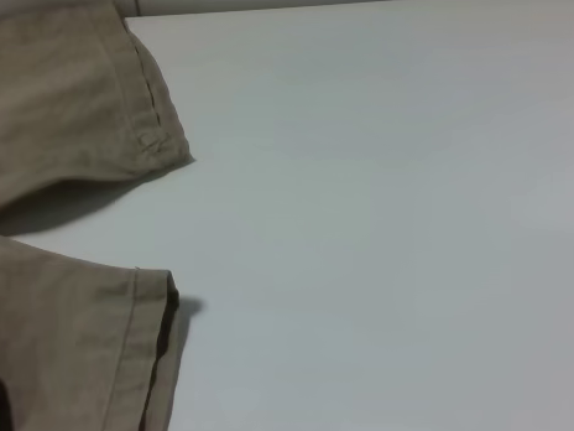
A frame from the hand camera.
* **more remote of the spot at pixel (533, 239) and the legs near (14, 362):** spot at pixel (533, 239)
